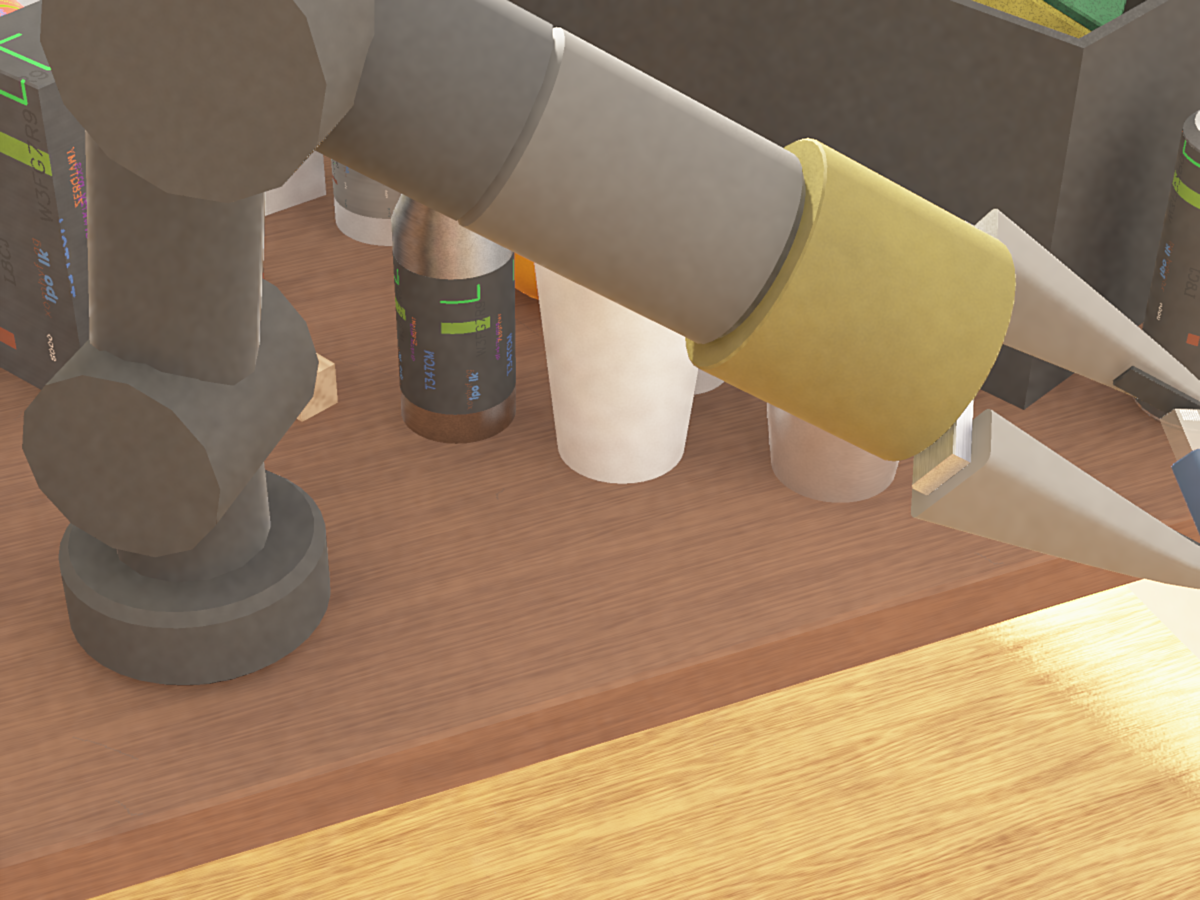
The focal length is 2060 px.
| distance camera to the bottle @ x=452, y=327 | 831 mm |
| distance camera to the spot at pixel x=346, y=113 | 504 mm |
| distance camera to the spot at pixel x=955, y=845 | 1559 mm |
| distance camera to the spot at pixel x=714, y=114 | 542 mm |
| distance camera to the spot at pixel x=1146, y=555 | 577 mm |
